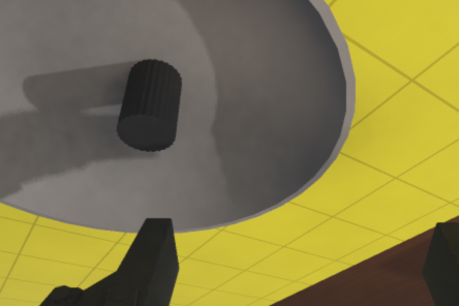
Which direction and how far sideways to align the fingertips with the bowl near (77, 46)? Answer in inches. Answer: Roughly 3.2 in left.
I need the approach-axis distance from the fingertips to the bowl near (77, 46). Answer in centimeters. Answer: Looks like 4.5 cm.
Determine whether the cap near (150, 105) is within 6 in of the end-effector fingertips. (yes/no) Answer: yes
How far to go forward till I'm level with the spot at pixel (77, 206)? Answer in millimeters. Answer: About 49 mm along the axis.
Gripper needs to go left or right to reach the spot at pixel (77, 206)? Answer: The answer is left.
